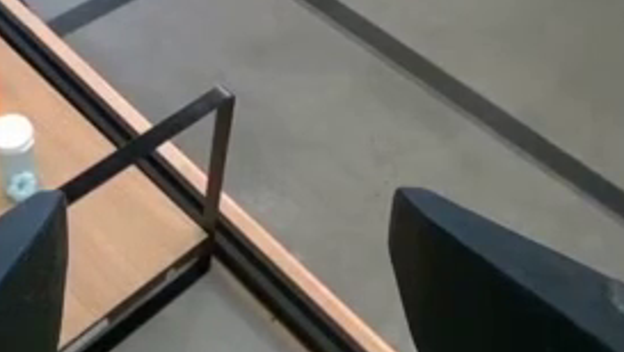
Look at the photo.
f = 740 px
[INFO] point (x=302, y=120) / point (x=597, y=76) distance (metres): 0.8
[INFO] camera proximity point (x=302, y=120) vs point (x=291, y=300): point (x=291, y=300)
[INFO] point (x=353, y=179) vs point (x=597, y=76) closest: point (x=353, y=179)
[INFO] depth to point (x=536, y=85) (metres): 1.9
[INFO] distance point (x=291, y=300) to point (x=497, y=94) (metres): 1.5
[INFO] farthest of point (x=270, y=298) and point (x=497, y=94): point (x=497, y=94)
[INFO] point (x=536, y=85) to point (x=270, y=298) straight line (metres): 1.6
